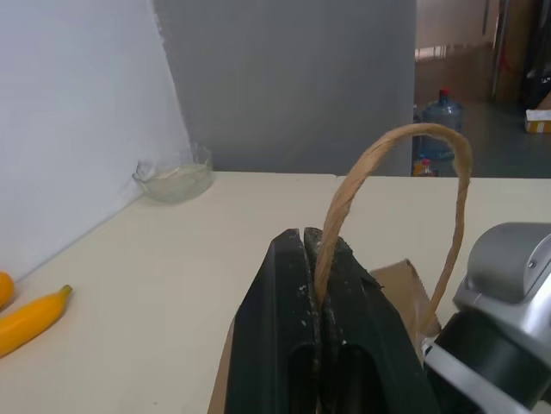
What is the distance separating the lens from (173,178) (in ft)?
2.171

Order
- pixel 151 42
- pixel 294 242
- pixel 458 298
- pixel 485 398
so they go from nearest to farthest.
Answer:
pixel 294 242, pixel 485 398, pixel 458 298, pixel 151 42

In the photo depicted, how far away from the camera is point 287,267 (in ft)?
0.231

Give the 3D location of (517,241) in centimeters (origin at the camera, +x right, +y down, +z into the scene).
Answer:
(12.8, 1.7, 17.9)

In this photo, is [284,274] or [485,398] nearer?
[284,274]

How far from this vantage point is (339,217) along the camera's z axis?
2.73 inches

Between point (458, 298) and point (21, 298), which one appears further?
point (21, 298)

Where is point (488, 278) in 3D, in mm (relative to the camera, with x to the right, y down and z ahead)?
(117, 38, 185)

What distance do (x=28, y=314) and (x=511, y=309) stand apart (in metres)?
0.491

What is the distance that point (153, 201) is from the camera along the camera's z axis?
0.701m

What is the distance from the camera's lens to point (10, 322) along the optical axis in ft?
1.314

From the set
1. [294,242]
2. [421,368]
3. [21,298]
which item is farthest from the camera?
[21,298]

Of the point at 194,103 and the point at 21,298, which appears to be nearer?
the point at 21,298

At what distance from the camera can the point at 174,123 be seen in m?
0.803

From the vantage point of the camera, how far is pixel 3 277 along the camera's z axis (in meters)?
0.476

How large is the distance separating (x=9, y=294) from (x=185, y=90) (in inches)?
21.01

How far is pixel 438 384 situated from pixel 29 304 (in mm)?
465

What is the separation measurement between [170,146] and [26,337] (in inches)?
19.80

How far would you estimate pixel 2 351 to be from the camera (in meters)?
0.390

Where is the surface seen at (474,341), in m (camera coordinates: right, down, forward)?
(0.106, 0.071, 0.179)

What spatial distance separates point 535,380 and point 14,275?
2.134 ft

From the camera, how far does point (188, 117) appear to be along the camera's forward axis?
0.818 m
